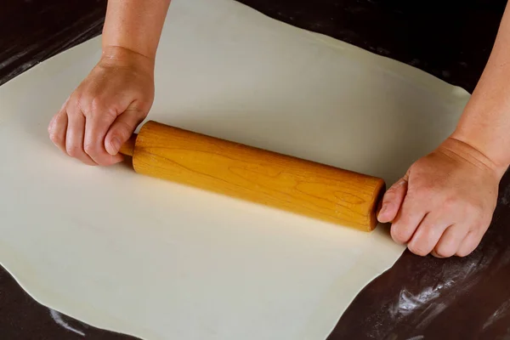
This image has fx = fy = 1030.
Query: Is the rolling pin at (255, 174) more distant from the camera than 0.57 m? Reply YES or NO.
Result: YES
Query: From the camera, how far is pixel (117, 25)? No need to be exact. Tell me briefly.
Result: The depth of pixel (117, 25) is 1.09 m.
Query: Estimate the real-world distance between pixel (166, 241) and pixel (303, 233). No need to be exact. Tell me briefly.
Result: distance from pixel (166, 241) to pixel (303, 233) is roughly 0.13 m
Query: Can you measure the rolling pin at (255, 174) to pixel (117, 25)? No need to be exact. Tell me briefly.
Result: The Euclidean distance from the rolling pin at (255, 174) to pixel (117, 25) measures 0.23 m.
